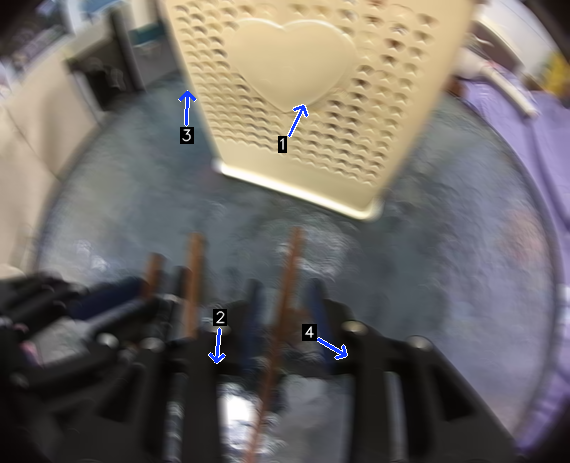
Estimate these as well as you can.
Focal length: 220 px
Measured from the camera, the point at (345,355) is 6.9cm away.
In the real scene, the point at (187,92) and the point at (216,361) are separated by 34.3cm, point to point.
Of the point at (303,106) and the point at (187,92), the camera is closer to the point at (303,106).
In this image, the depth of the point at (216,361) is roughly 6.7cm.
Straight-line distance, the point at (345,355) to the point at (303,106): 10.8cm.
